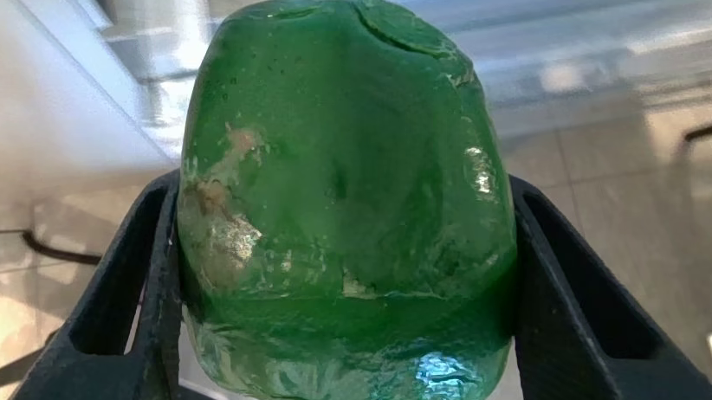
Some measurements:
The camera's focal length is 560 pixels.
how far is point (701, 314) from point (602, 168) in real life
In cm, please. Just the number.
38

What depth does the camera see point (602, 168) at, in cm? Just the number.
131

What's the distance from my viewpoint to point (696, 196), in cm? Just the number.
131

